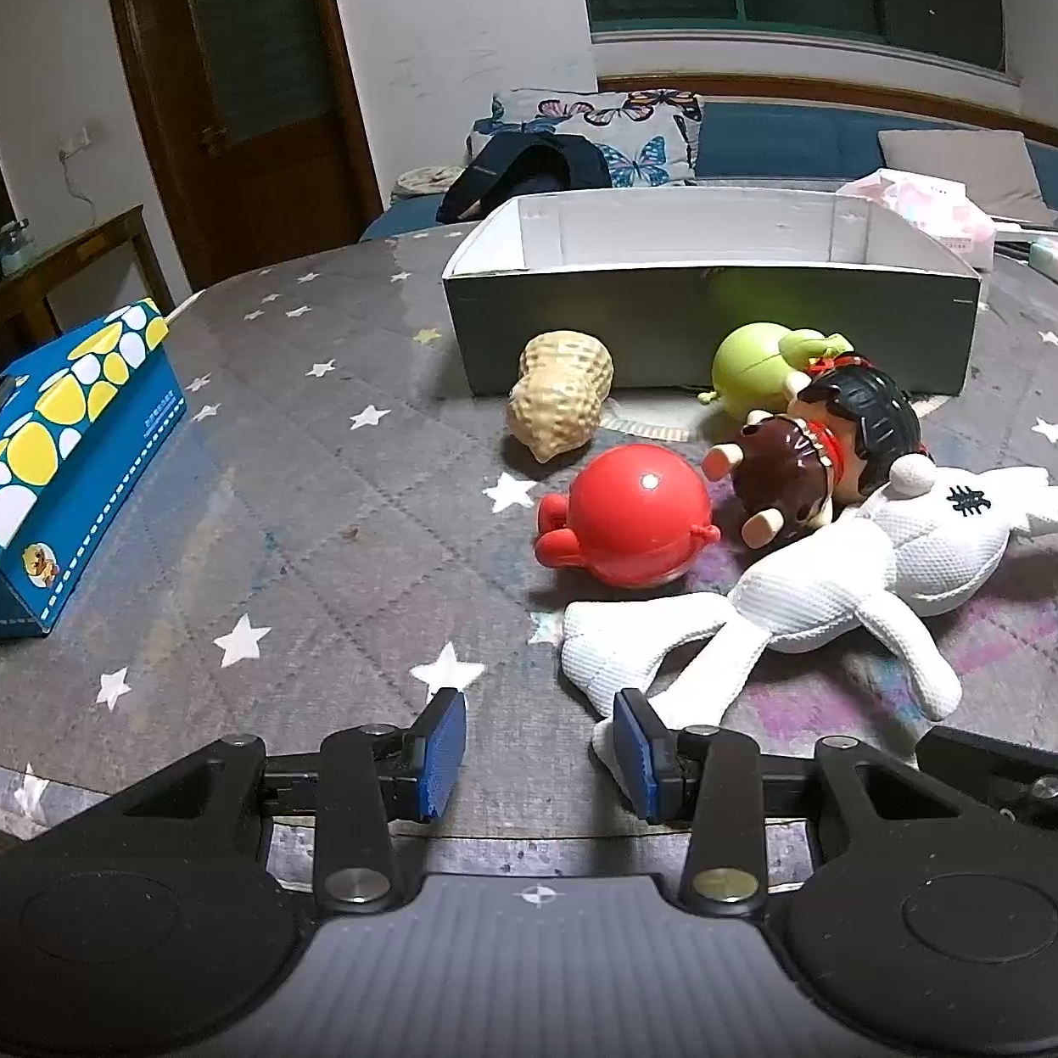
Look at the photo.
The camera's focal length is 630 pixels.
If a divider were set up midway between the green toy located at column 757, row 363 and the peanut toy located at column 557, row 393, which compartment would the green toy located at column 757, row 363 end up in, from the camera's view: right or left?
right
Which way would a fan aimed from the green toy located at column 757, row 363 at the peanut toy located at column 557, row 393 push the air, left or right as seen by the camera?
left
